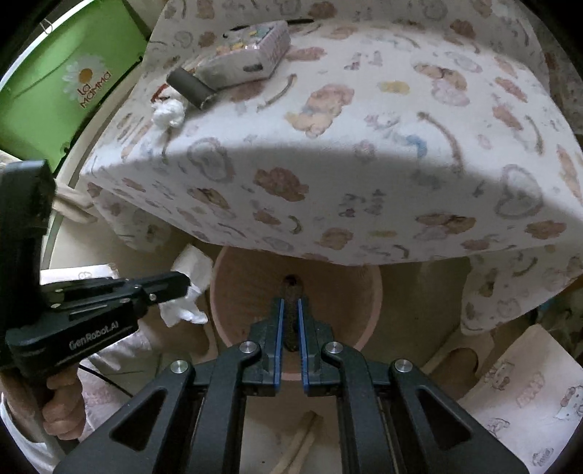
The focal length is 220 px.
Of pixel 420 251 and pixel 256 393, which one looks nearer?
pixel 256 393

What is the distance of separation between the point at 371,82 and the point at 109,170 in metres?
0.245

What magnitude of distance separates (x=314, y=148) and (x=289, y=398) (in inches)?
20.77

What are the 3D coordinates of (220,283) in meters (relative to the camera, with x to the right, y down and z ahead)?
(-0.109, 0.059, 0.334)

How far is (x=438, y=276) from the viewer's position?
42.2cm

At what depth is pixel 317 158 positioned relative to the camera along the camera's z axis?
0.096 m

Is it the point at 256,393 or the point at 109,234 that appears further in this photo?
the point at 109,234

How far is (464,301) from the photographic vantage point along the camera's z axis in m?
0.234

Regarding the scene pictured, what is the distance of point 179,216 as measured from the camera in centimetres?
25.2

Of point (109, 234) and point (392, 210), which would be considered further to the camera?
point (109, 234)

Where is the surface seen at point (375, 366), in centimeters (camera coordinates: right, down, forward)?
(3.1, 4.5, 7.0)

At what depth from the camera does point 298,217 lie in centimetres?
15.8

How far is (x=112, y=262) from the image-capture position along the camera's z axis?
36.9 centimetres

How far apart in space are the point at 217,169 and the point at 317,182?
0.200 ft

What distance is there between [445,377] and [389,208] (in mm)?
441

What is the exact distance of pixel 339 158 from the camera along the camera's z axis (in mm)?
92

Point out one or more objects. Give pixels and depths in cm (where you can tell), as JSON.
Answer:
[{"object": "small white tissue ball", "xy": [168, 113], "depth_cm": 11.8}, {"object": "patterned cloth", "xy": [328, 146], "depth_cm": 9.0}, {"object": "printed pack", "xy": [248, 51]}, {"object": "grey tube", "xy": [191, 88], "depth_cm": 11.8}, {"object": "dark tube", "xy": [290, 328]}, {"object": "green box", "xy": [73, 80]}]

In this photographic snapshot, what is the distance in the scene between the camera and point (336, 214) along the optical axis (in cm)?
13.7
